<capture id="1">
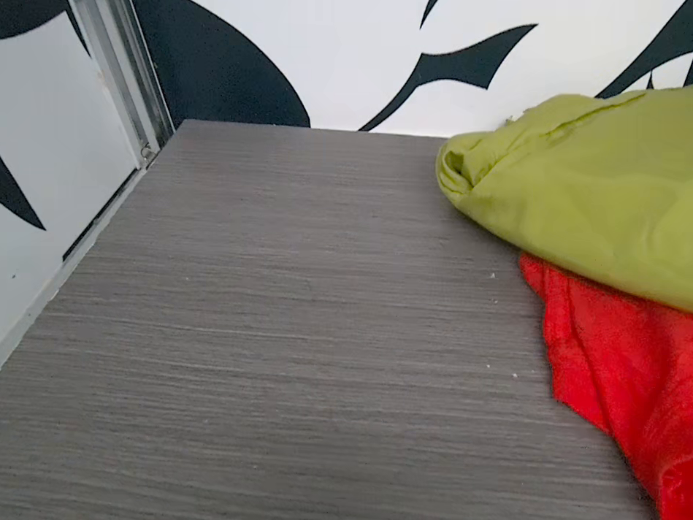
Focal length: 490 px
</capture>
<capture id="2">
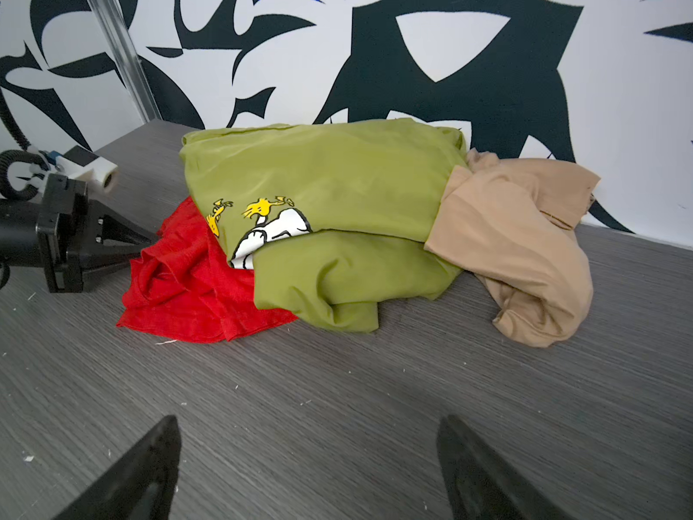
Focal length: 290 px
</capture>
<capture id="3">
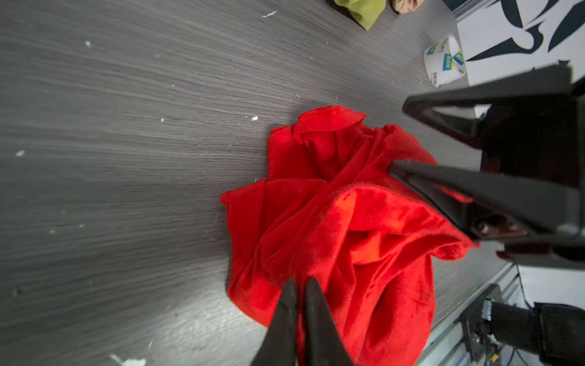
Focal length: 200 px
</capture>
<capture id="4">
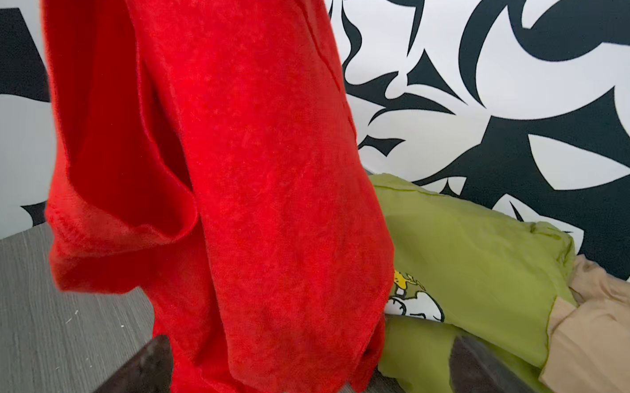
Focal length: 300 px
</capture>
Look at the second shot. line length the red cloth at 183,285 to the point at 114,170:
7.0 in.
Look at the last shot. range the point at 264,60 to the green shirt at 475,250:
14.6 in.
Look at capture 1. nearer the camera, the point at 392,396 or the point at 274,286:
The point at 392,396.
